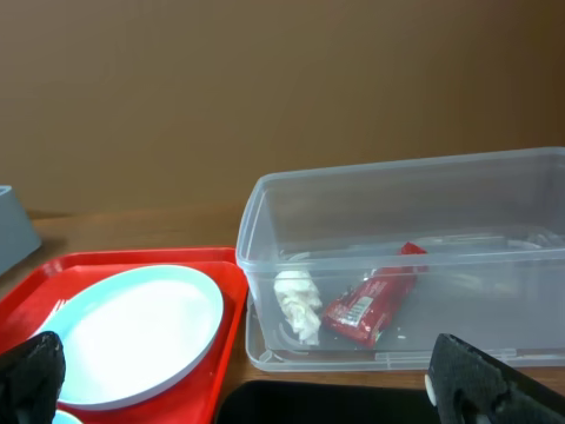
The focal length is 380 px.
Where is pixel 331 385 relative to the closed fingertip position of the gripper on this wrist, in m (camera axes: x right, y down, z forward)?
(0.040, 0.077, 0.154)

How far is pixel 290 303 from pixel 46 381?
0.23 metres

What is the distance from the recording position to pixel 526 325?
29.1cm

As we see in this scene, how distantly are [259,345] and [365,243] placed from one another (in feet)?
0.62

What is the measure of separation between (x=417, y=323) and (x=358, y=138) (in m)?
0.35

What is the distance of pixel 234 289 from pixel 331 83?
322mm

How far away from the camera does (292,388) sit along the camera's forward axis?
0.25 meters

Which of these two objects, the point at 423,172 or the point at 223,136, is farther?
the point at 223,136

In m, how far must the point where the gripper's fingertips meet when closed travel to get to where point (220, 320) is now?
0.27

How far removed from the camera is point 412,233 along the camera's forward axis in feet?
1.49

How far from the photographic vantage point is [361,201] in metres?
0.44

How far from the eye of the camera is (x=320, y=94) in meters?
0.56

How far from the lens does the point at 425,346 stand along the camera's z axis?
30.6cm

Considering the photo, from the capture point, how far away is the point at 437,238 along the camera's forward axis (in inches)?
17.78

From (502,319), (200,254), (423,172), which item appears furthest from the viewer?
(200,254)

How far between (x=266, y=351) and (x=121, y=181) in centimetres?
43.7

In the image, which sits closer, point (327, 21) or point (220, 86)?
point (327, 21)

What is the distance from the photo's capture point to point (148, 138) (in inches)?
23.48

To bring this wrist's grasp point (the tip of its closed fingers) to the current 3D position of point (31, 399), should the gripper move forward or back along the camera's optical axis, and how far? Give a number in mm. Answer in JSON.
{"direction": "back", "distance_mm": 18}

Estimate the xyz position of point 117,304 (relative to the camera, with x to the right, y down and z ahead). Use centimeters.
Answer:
(-18.4, 10.3, 40.8)

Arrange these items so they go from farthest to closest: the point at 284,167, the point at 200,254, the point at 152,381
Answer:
the point at 284,167 > the point at 200,254 > the point at 152,381

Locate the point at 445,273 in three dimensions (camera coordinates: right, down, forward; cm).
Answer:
(11.0, 4.2, 26.9)

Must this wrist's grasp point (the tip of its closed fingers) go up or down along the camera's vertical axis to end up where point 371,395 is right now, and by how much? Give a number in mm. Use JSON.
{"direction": "down", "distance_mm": 79}

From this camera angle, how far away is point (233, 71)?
1.788ft

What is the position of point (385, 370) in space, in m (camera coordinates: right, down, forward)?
(0.079, 0.123, 0.305)

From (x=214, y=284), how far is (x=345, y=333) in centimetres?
15.0

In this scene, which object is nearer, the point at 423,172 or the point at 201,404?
the point at 201,404
